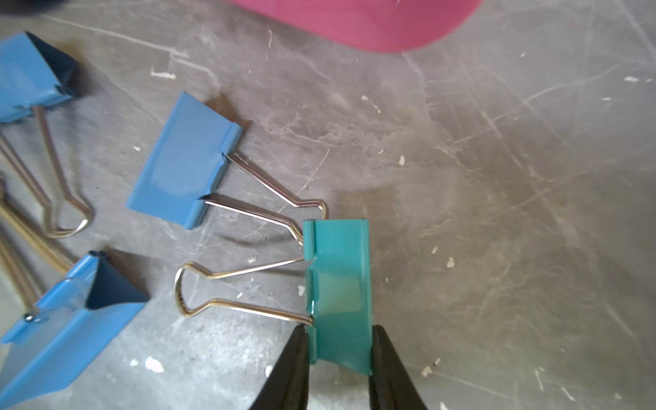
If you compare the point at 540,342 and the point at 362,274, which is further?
the point at 540,342

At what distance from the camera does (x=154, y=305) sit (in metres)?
0.111

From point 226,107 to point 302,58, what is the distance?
0.046 metres

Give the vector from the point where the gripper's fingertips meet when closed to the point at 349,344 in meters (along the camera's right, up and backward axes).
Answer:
(0.005, 0.004, 0.011)

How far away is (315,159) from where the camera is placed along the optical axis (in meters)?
0.117

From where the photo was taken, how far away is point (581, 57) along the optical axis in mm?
122

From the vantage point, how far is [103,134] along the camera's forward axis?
116mm

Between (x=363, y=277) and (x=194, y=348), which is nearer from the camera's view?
(x=363, y=277)

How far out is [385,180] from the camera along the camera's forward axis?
117 millimetres

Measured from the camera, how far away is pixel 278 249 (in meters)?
0.114

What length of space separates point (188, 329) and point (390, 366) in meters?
0.097

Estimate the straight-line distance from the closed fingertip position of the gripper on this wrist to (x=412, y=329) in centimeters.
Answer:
4.2

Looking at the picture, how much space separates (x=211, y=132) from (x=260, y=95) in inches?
1.22

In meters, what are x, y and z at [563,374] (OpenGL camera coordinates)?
(0.112, -0.077, -0.113)

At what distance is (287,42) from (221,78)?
3.8 centimetres

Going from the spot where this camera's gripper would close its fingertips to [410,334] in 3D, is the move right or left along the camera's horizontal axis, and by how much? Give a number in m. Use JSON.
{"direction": "right", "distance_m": 0.036}

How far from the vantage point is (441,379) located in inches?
4.39

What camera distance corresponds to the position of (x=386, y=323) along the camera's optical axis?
0.113 meters

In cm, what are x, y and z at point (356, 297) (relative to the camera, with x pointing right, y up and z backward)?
(0.8, -3.1, -8.5)

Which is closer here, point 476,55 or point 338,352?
point 338,352

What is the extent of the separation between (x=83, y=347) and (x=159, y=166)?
0.254ft

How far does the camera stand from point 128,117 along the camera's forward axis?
4.58 inches

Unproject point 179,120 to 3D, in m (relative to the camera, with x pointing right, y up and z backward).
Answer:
(-0.067, 0.034, -0.099)

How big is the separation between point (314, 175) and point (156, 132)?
0.272ft

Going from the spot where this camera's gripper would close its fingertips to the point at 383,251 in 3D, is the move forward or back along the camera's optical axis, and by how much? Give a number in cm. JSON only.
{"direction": "forward", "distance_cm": 1.9}
